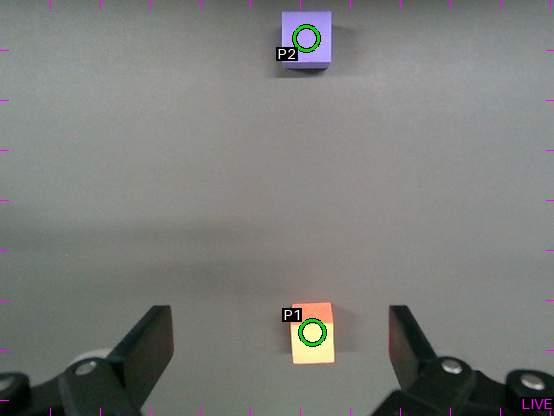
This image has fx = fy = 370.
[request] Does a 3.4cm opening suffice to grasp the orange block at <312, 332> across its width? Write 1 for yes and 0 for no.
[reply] 0
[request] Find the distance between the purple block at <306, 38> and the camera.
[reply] roughly 45.7cm
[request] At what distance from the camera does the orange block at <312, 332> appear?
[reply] roughly 52.1cm
